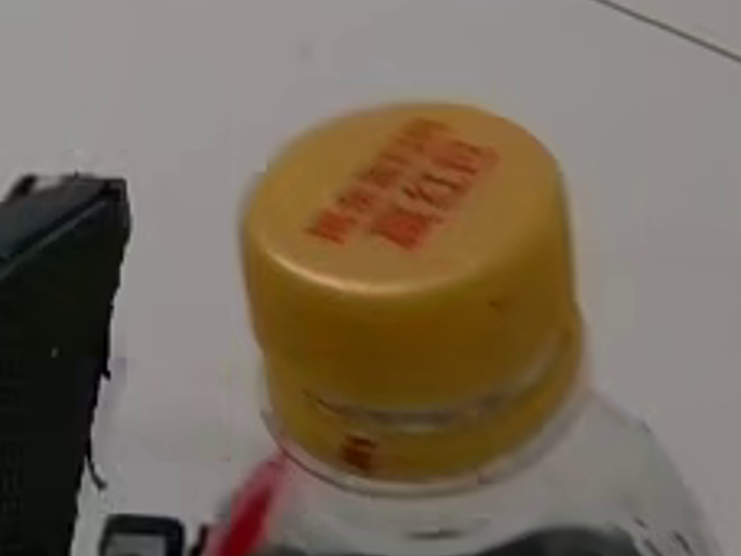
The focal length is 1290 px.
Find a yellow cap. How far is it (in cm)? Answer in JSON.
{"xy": [407, 235], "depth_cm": 10.1}
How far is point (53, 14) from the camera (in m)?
0.467
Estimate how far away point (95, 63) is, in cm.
43.6
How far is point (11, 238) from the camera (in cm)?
8.1
